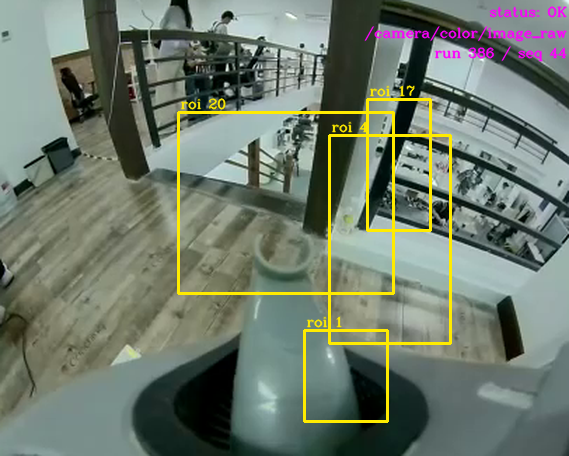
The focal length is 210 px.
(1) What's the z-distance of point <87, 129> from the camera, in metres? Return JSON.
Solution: {"result_m": 2.7}
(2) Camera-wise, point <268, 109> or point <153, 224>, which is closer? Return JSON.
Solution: {"result": "point <153, 224>"}
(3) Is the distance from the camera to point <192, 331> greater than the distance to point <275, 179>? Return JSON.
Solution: {"result": false}
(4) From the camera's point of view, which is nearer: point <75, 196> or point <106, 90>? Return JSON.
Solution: {"result": "point <106, 90>"}
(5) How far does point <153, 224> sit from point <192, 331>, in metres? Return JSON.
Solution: {"result_m": 0.7}
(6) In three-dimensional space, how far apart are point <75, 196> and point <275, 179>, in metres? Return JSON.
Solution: {"result_m": 3.3}
